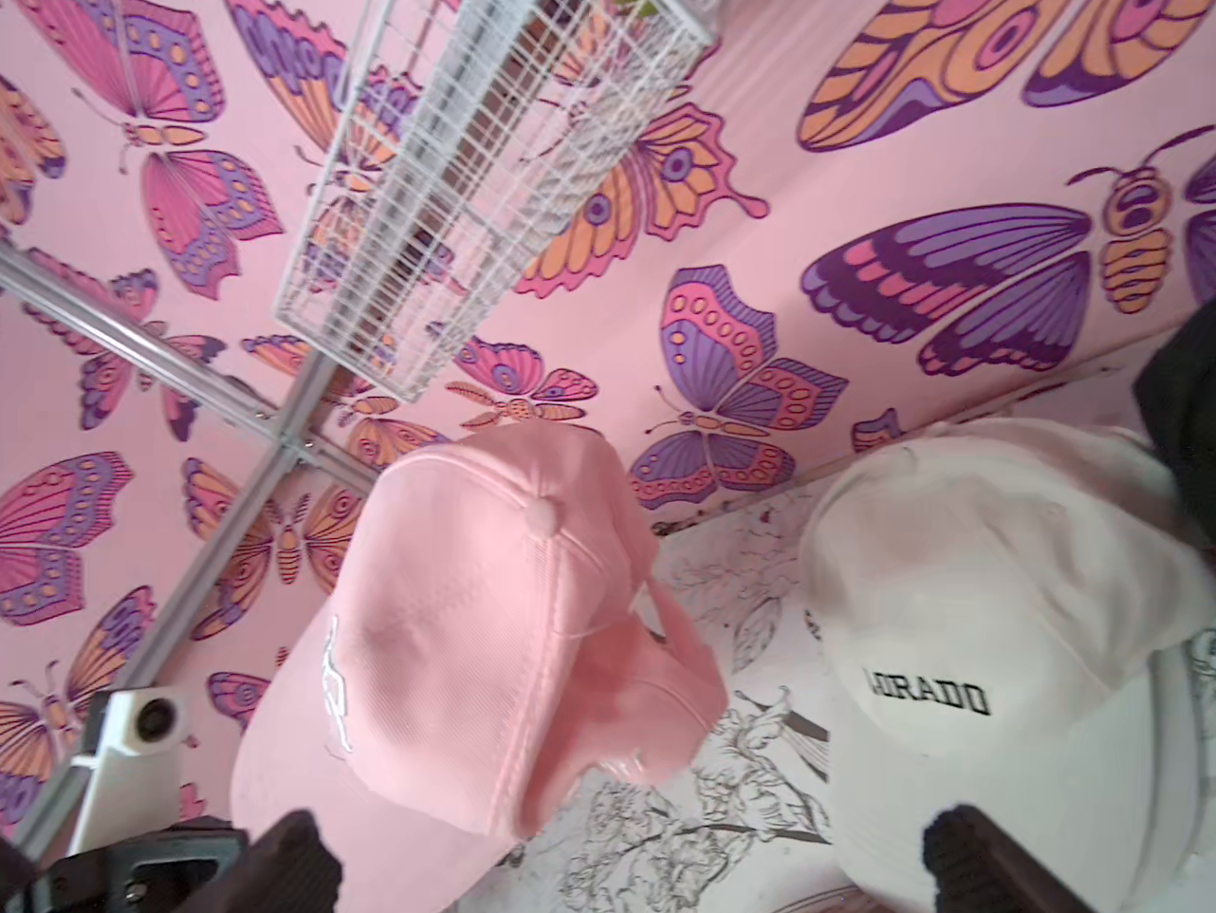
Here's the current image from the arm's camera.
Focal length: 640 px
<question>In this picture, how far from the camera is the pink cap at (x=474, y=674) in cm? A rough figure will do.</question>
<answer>23 centimeters</answer>
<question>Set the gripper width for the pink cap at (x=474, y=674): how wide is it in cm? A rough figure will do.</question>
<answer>13 centimeters</answer>
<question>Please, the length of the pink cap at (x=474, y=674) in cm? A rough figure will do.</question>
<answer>23 centimeters</answer>
